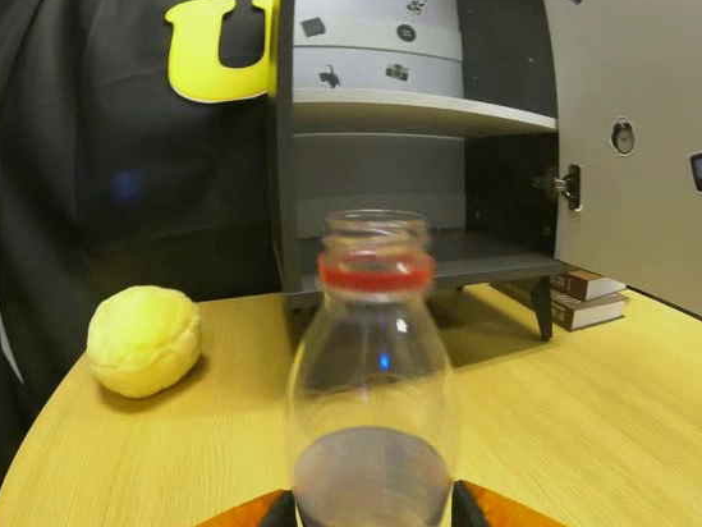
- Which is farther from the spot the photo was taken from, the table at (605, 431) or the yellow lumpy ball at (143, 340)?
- The yellow lumpy ball.
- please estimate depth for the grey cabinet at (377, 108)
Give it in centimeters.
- 38.5 cm.
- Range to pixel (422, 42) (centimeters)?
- 63.8 cm.
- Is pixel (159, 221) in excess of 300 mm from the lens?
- Yes.
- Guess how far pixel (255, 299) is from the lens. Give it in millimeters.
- 778 mm.
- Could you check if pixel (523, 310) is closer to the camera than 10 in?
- No.
